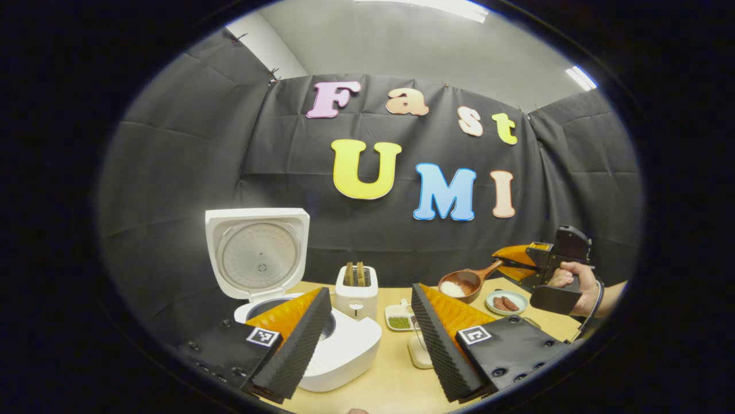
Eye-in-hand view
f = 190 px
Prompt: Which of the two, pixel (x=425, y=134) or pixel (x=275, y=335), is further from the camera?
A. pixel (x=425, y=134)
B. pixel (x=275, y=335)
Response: A

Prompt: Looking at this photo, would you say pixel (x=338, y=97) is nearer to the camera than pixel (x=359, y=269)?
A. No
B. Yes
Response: A

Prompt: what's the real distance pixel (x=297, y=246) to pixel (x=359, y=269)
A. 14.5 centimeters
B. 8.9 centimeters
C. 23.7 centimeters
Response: C

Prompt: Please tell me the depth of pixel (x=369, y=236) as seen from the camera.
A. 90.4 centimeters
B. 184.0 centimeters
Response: A

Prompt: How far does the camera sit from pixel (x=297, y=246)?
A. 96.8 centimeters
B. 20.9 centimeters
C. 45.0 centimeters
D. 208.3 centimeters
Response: C

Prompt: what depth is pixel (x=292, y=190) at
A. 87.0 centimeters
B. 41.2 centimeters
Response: A

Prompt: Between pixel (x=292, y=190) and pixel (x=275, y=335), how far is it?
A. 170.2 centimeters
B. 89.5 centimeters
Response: B

